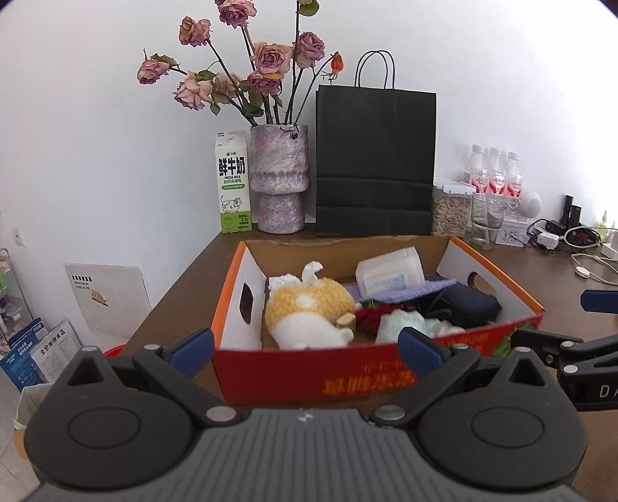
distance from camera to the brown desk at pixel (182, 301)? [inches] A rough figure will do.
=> 15 inches
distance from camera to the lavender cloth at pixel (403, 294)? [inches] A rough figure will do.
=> 11 inches
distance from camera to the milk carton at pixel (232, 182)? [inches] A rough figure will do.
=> 24 inches
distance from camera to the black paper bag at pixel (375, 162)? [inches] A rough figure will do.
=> 22 inches
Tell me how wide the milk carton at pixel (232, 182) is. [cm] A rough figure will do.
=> 7 centimeters
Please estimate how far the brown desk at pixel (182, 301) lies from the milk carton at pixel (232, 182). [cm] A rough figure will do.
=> 32 centimeters
